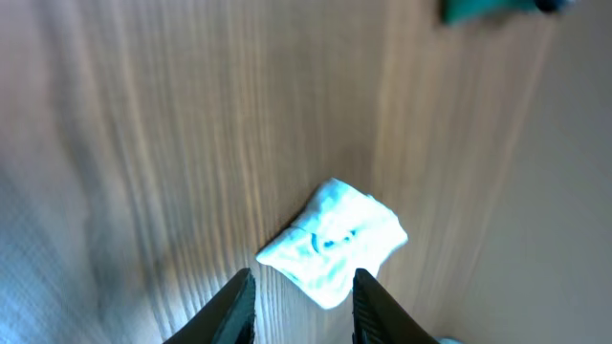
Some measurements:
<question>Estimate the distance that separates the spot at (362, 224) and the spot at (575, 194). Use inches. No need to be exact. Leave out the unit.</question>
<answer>17</answer>
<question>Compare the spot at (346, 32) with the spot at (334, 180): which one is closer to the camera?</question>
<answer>spot at (346, 32)</answer>
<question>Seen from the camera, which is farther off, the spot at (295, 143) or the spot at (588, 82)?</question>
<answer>spot at (588, 82)</answer>
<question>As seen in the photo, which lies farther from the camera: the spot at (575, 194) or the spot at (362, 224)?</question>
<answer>spot at (575, 194)</answer>
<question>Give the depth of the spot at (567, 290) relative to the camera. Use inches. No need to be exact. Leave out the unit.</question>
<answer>22</answer>
